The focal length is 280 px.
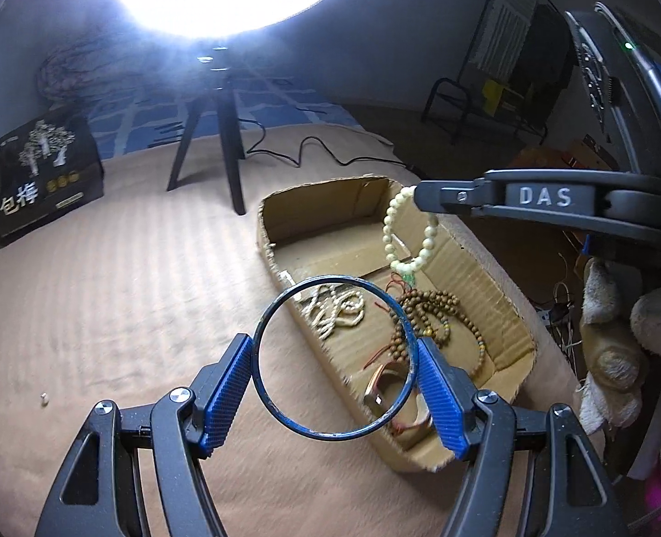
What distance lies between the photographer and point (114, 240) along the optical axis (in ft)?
0.85

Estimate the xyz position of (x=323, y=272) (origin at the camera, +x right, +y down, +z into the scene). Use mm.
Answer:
(-7, 4, 279)

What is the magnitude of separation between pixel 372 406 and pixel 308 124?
1.710 ft

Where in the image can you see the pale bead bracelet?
(411, 235)

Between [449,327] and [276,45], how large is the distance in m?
1.58

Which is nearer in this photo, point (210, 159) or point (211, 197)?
point (211, 197)

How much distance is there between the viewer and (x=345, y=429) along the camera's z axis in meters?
0.19

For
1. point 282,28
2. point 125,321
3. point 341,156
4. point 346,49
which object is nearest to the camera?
point 125,321

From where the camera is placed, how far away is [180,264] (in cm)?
26.1

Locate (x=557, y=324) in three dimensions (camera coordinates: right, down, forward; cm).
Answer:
(76.9, 19.2, 71.5)

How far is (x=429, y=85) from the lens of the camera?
1621 mm

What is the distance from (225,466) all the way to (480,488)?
0.614 ft

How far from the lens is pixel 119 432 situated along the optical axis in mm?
55

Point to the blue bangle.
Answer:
(395,312)

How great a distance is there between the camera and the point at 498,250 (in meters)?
0.93

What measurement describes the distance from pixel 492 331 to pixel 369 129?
139.1 centimetres

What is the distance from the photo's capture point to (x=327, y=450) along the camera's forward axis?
18.1 cm

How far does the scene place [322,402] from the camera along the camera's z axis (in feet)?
0.67

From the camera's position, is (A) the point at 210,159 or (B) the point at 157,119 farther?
(B) the point at 157,119
